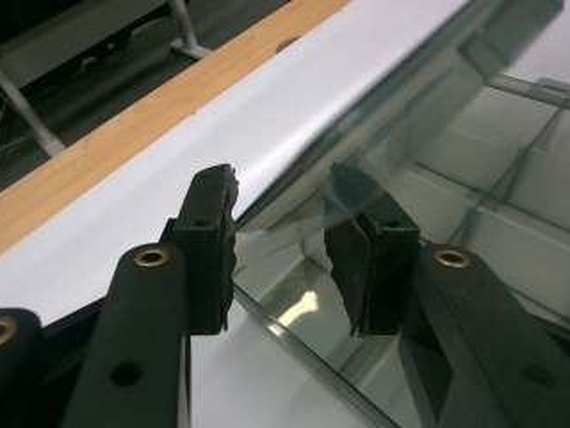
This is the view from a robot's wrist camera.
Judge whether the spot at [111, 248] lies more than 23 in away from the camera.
No.

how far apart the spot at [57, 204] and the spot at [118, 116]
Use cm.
11.5

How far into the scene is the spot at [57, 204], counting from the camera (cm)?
30.7

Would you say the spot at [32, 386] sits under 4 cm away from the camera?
No.

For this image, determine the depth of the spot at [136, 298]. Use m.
0.061

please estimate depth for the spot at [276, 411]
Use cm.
17.2

